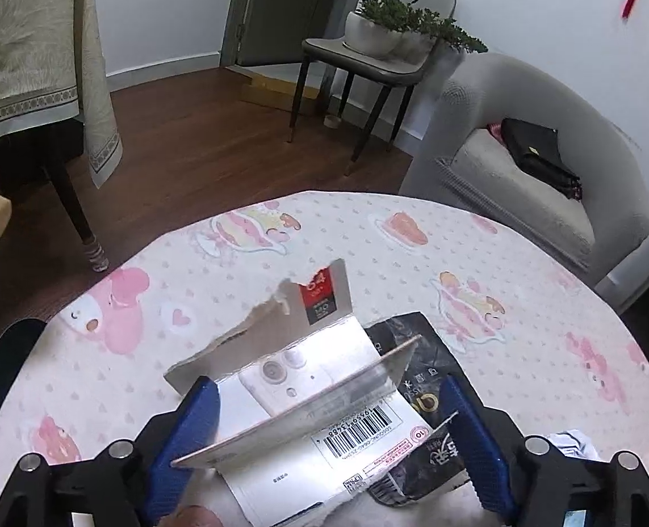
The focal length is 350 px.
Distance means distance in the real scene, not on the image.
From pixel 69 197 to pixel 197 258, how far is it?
636 millimetres

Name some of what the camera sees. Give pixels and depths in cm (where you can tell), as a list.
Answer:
- black foil wrapper (419, 356)
- crumpled white scrap (570, 443): 10.3 cm
- round table (329, 253)
- barcode label (358, 433): 10.7 cm

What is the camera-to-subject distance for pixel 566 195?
90.3cm

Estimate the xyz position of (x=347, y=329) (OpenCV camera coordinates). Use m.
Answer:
(0.009, 0.025, 0.131)

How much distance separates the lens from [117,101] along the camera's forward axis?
4.532 feet

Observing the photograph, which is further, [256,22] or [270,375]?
[256,22]

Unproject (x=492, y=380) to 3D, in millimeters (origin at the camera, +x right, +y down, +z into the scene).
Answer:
(90, 61, 163)

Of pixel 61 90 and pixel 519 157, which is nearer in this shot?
pixel 61 90

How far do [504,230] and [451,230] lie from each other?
67 mm

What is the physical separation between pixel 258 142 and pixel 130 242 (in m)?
0.70

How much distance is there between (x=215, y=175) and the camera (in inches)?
43.22

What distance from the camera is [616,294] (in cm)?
112.0

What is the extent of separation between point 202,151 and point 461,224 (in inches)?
45.19

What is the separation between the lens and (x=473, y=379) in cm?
16.0

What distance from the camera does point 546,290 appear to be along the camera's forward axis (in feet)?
0.76

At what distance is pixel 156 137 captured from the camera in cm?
119.3

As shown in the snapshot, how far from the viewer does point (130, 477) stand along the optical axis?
60 mm

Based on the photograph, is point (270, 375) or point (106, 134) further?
point (106, 134)
